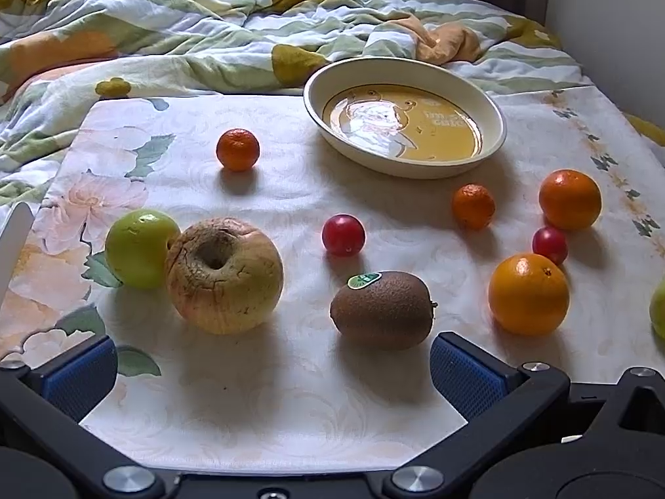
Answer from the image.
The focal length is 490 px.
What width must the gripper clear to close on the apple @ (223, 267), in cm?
6.9 centimeters.
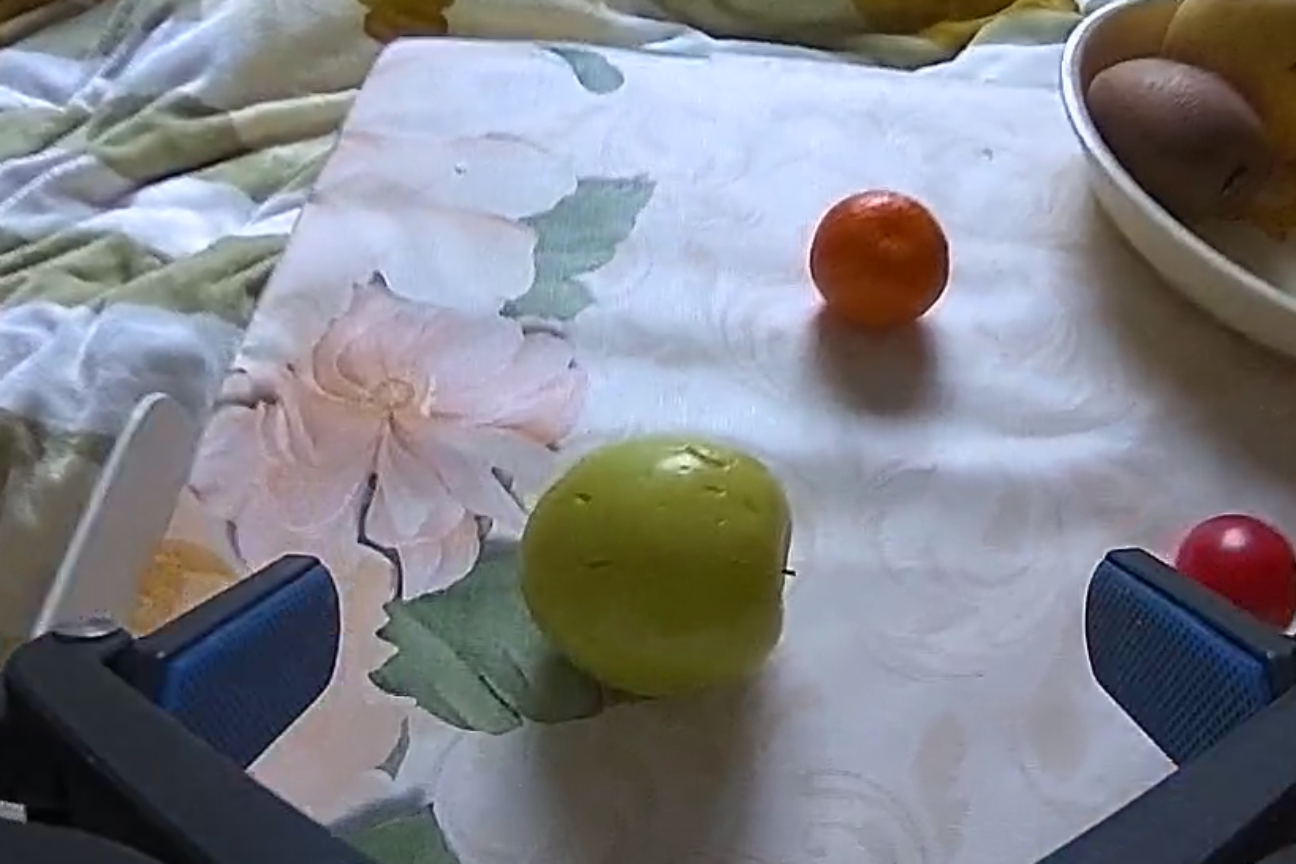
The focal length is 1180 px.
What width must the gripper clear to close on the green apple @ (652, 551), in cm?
5.0 centimeters.
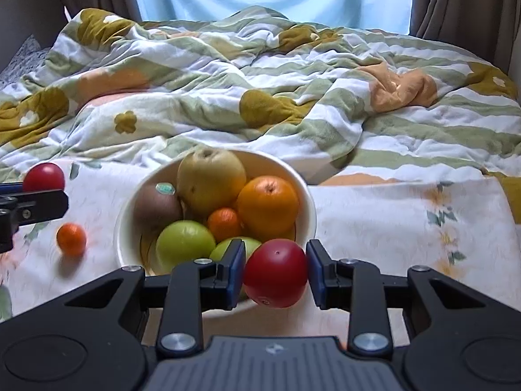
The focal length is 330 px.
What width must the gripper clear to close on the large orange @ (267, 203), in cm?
5.6 centimeters.
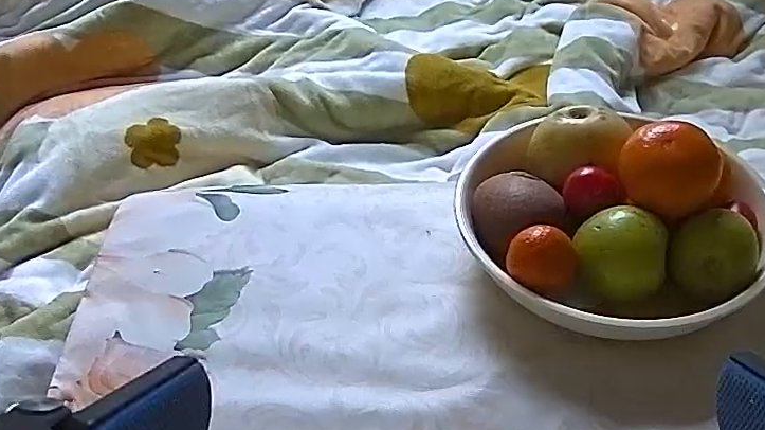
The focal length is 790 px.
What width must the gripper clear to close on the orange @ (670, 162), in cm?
5.7 centimeters.
